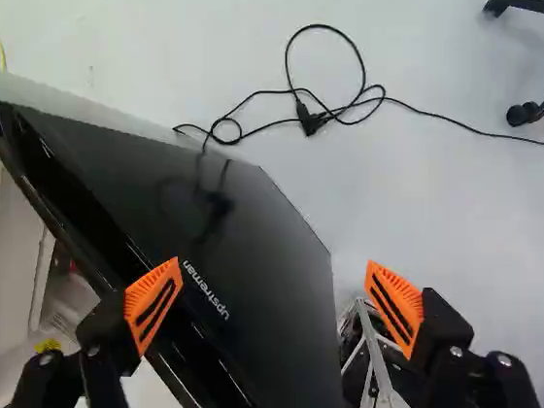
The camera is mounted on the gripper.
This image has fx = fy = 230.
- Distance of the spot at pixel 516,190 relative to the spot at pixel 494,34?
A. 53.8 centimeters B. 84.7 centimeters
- A. 53.8 centimeters
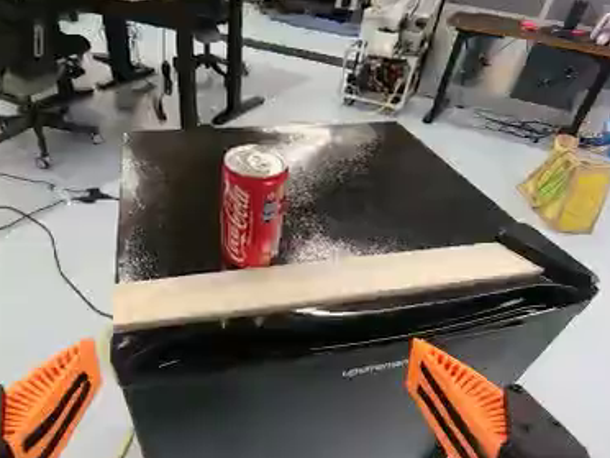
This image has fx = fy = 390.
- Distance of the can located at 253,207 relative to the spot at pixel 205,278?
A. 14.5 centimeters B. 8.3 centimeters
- B. 8.3 centimeters
